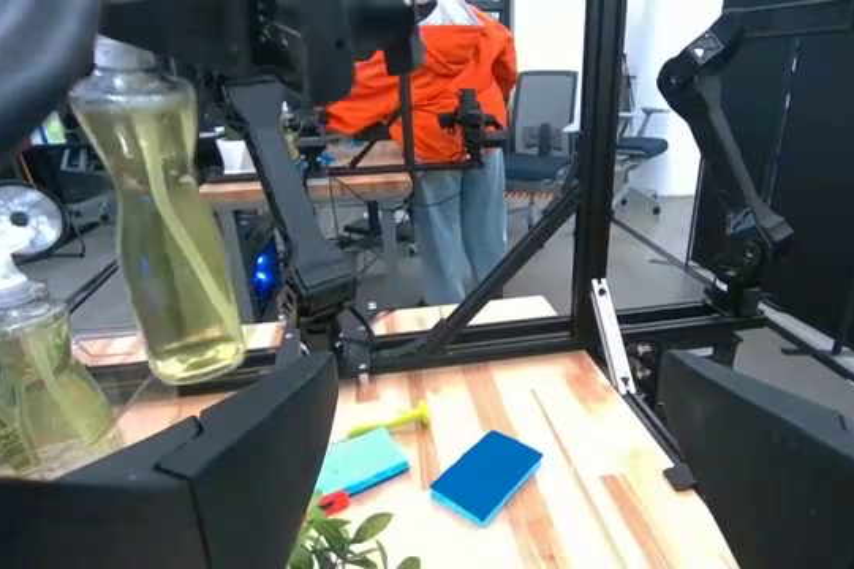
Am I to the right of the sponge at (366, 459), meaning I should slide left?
Yes
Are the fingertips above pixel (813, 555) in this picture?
Yes
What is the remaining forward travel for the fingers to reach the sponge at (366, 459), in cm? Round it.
32 cm
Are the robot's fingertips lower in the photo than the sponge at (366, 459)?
No
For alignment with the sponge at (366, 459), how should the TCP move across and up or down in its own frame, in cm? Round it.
10 cm to the left; 27 cm down
